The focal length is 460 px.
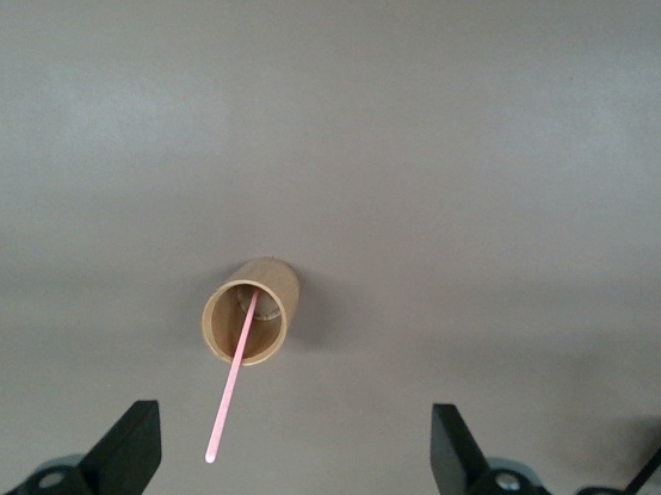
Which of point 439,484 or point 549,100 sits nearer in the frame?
point 439,484

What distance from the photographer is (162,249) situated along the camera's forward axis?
54.0 cm

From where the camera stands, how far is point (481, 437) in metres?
0.563

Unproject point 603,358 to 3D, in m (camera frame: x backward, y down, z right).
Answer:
(-0.543, 0.132, 0.324)

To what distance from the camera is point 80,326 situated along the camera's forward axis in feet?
1.828

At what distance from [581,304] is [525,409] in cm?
14.3

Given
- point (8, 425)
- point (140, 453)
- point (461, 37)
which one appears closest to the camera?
point (140, 453)

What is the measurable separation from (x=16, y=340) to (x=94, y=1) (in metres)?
0.410

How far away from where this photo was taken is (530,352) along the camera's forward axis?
545 millimetres

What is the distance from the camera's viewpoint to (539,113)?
1.655 feet

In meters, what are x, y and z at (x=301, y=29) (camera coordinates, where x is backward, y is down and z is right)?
(-0.499, -0.238, -0.032)

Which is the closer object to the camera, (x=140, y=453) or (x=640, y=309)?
(x=140, y=453)

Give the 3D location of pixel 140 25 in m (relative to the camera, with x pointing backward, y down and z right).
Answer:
(-0.504, -0.245, -0.210)

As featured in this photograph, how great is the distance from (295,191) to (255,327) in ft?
0.517

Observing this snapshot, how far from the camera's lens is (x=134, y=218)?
0.536 m

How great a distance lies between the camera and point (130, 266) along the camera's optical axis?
0.544 meters

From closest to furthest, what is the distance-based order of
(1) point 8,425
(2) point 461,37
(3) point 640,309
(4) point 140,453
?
(4) point 140,453, (2) point 461,37, (3) point 640,309, (1) point 8,425

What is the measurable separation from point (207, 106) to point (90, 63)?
139 millimetres

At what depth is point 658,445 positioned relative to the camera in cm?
55.7

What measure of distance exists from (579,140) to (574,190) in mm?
55

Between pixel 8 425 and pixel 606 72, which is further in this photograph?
pixel 8 425

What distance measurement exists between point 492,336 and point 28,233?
0.562 metres

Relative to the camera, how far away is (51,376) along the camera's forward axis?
568 millimetres
